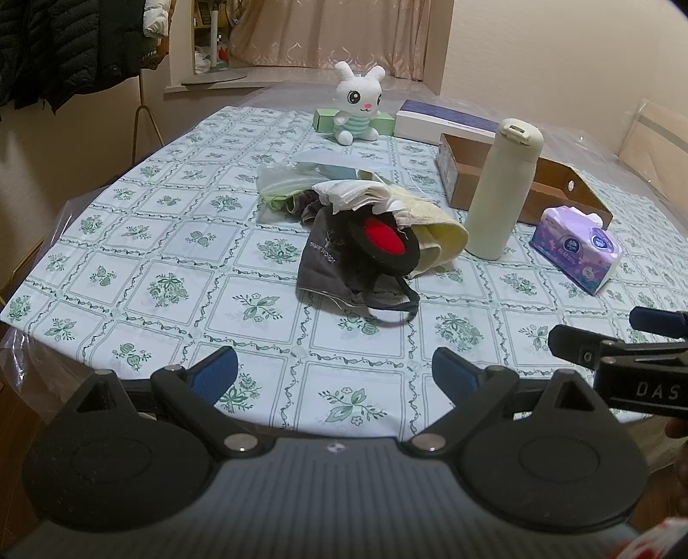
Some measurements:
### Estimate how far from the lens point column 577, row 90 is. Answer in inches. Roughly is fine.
Maybe 44 inches.

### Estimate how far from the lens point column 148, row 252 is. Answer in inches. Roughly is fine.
Maybe 13 inches.

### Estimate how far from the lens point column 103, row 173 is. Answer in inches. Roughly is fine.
Maybe 48 inches.

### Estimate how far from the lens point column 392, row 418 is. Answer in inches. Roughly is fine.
Maybe 9 inches.

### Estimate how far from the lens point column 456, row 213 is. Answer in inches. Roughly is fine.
Maybe 19 inches.

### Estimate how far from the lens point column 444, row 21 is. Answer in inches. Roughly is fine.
Maybe 47 inches.

